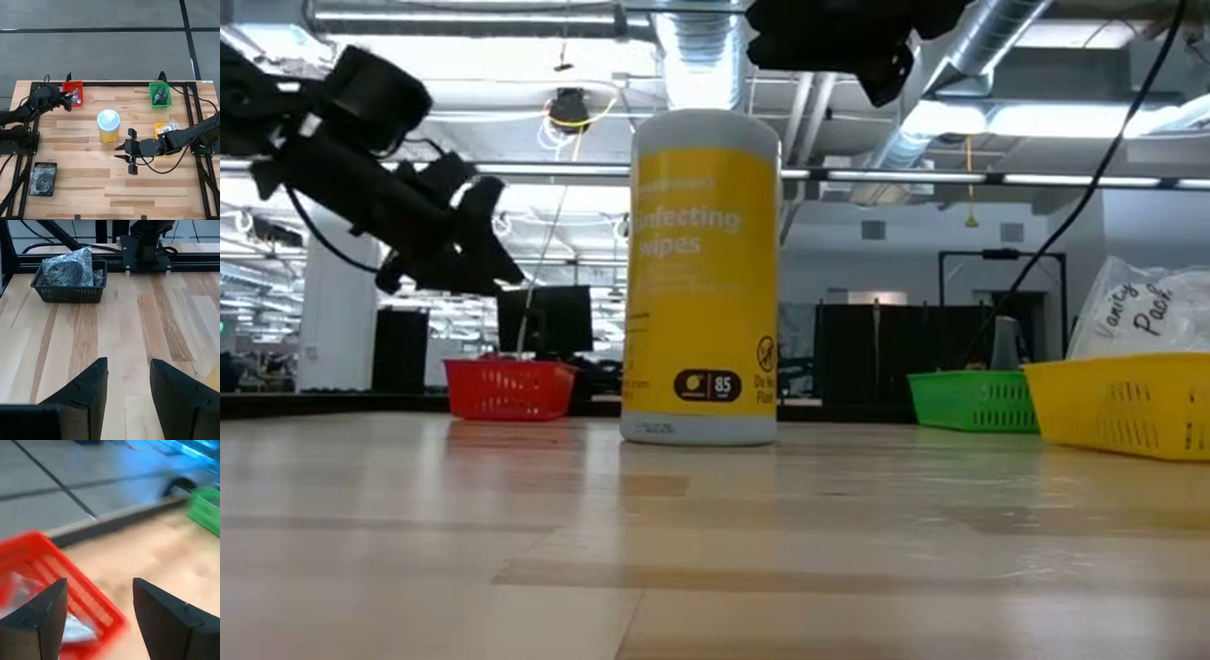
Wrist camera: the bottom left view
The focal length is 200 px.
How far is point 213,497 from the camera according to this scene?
0.54 metres

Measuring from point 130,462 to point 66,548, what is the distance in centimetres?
338.9

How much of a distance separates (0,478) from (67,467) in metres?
0.93

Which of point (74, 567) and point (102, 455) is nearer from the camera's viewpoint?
point (74, 567)

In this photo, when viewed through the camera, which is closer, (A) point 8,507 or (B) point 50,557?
(B) point 50,557

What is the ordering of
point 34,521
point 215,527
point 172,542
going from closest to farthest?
point 172,542 → point 215,527 → point 34,521

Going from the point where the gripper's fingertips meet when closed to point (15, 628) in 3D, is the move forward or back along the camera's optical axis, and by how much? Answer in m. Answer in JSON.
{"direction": "back", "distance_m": 0.057}

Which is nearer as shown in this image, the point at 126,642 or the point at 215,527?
the point at 126,642

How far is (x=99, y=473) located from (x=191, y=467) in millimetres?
2236

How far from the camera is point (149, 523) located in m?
0.44

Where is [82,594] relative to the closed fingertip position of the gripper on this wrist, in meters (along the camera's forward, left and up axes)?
(0.106, 0.027, -0.029)

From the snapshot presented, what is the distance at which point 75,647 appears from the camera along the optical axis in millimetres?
205

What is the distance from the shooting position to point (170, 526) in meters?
0.46

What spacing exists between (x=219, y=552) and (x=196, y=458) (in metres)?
4.39

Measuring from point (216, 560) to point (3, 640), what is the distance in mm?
443

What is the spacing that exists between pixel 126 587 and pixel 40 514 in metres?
1.60

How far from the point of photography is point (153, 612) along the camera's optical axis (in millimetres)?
83

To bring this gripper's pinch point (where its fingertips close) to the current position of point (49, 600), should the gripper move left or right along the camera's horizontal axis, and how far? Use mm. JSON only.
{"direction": "left", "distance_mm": 19}

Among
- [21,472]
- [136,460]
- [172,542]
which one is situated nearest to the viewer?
[172,542]

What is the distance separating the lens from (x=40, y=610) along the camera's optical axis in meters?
0.06

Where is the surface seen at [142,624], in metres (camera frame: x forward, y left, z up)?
(0.093, -0.015, -0.034)

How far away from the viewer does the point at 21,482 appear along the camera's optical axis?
200.0 centimetres

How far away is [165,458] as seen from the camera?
4.07 metres

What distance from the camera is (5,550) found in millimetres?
206

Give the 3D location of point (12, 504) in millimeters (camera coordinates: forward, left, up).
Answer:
(1690, 880, 412)

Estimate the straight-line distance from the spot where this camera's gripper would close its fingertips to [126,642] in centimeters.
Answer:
15.0

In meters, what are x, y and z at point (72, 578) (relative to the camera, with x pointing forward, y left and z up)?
(0.217, 0.042, -0.032)
